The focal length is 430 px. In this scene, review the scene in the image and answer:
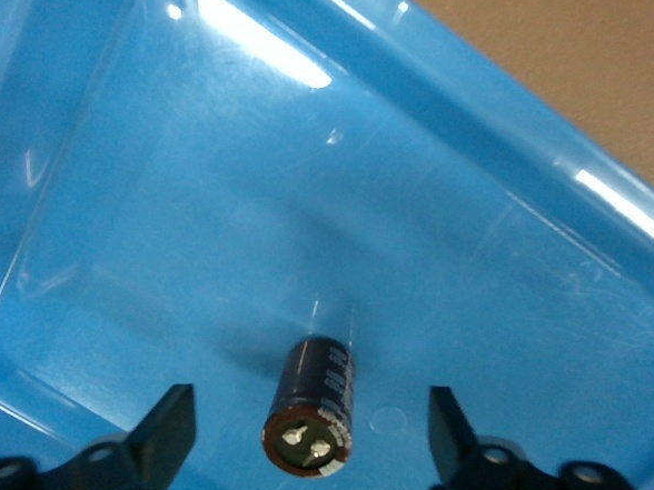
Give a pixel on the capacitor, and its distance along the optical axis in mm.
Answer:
(314, 401), 143 mm

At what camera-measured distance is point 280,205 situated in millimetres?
166

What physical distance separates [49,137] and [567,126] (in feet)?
0.575

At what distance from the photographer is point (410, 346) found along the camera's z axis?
0.180 meters

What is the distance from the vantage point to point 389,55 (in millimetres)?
125

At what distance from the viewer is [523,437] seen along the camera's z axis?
0.189 metres

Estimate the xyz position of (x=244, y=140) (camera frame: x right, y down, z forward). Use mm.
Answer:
(-30, -38, 160)

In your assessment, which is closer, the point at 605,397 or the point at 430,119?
the point at 430,119

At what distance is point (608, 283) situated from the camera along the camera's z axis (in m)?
0.164

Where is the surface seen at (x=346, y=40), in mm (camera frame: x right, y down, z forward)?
(6, -63, 133)

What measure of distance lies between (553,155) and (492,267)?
54 millimetres

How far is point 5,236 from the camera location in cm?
17.3

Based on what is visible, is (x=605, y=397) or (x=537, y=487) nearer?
(x=537, y=487)

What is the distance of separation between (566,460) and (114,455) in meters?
0.188

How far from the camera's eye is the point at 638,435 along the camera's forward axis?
0.603ft

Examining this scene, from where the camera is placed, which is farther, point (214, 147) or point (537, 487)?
point (214, 147)

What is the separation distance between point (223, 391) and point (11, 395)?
10.2 cm

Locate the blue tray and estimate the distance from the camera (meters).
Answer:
[314,146], 0.158 meters

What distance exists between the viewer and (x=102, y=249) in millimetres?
178
